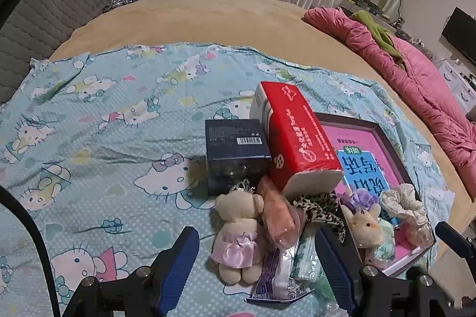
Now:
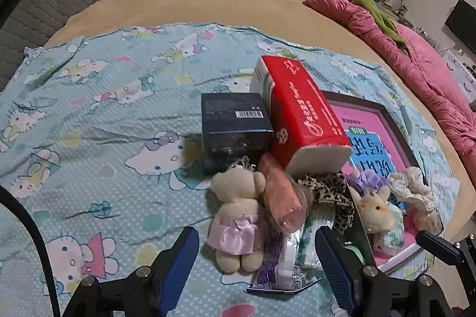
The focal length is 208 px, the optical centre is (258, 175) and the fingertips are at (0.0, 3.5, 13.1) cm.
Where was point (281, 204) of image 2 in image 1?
[277, 224]
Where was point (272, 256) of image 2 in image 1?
[270, 269]
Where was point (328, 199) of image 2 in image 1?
[319, 219]
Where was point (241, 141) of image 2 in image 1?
[242, 165]
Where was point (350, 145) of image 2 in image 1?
[342, 167]
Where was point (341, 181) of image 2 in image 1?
[334, 201]
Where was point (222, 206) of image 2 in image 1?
[225, 225]
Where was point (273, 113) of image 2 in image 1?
[271, 139]
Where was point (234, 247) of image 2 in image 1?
[235, 261]
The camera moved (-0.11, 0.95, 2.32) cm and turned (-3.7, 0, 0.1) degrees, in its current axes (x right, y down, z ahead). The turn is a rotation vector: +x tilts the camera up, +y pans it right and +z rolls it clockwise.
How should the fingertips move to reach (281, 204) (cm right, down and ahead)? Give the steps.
In image 1: (277, 224)
Lens distortion: small
With the camera's turn undone = (277, 224) rotated by (3.7, 0, -0.1) degrees = (277, 210)
Parallax in y = 210 − 204 = 6 px, too small to triangulate
Depth by eye ≈ 16.6 cm
Right of the camera = (x − centre x) × depth / focal length = (281 − 258) × 16.6 / 208 = 1.8 cm
Down from the camera = (y − centre y) × depth / focal length = (204 − 175) × 16.6 / 208 = 2.3 cm
From the fingertips = (right, down, depth) − fingertips = (1.8, 2.3, 16.6) − (0.0, 3.5, 13.1) = (1.8, -1.2, 3.5) cm
Between the fingers? no
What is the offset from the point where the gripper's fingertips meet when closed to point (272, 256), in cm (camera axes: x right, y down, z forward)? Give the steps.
In image 1: (270, 269)
Lens distortion: small
With the camera's turn undone = (270, 269) rotated by (3.7, 0, -0.1) degrees = (270, 253)
Parallax in y = 253 − 256 = -3 px, too small to triangulate
Depth by eye ≈ 18.0 cm
Right of the camera ≈ 1.3 cm
Down from the camera ≈ 7.4 cm
From the fingertips = (right, down, depth) − fingertips = (1.3, 7.4, 18.0) − (0.0, 3.5, 13.1) = (1.3, 3.9, 4.9) cm
Between the fingers? no
